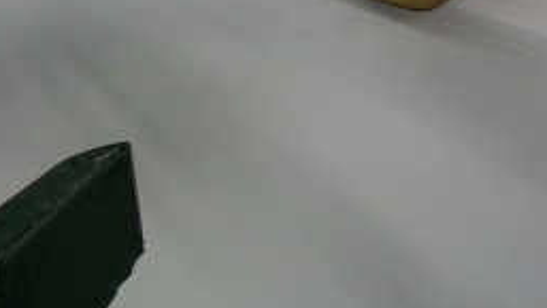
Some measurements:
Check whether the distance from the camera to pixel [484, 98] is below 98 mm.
No.
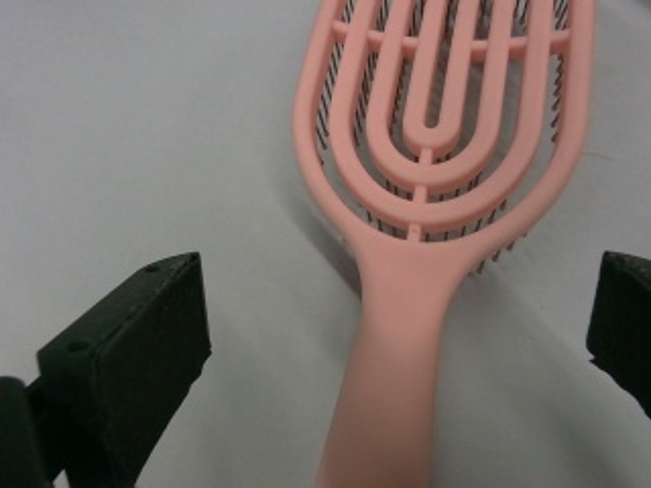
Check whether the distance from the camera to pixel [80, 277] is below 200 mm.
Yes.
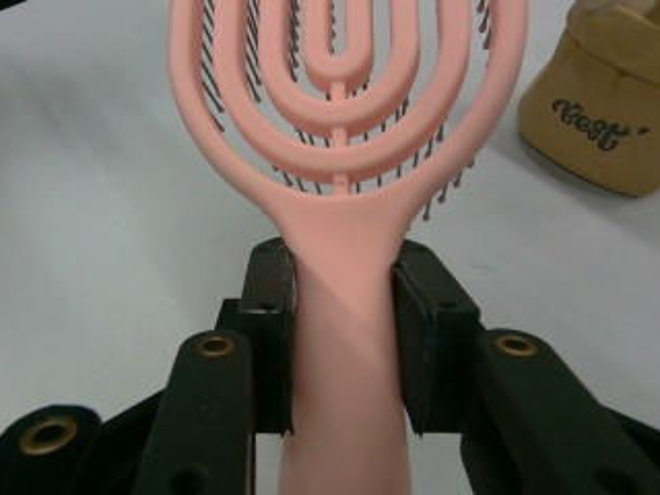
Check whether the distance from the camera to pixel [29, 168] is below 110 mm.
No.
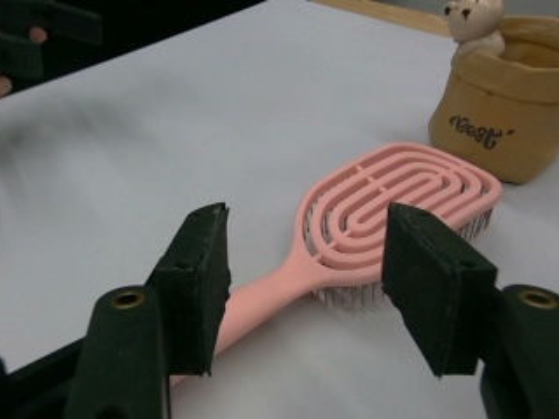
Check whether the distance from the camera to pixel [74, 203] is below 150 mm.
No.
